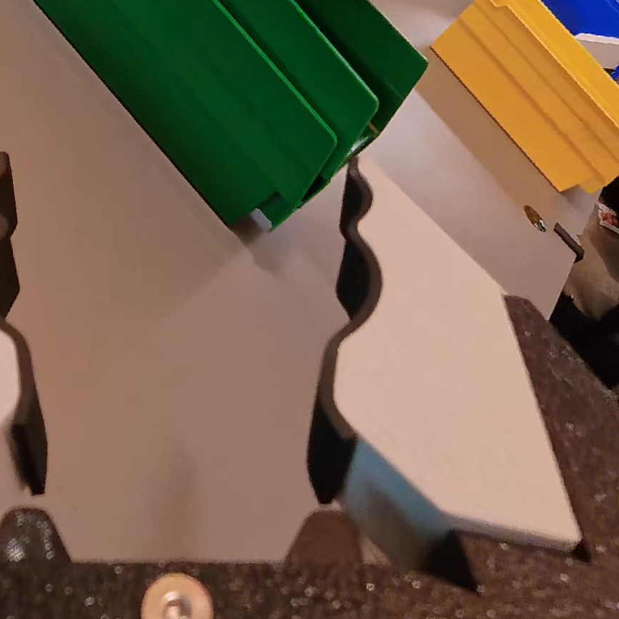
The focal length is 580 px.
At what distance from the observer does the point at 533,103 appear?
79.6 cm

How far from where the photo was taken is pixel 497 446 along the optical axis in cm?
7.9

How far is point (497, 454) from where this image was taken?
78 millimetres

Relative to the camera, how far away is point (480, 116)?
797 millimetres

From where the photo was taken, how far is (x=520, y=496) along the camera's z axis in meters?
0.074

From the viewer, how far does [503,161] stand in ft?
2.499
